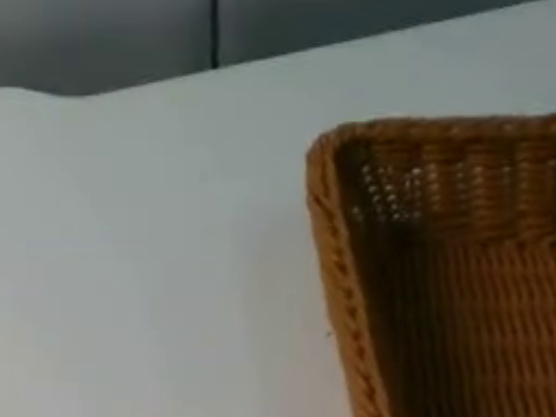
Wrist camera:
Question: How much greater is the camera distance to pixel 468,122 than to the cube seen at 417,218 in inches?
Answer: There isn't a cube in this view.

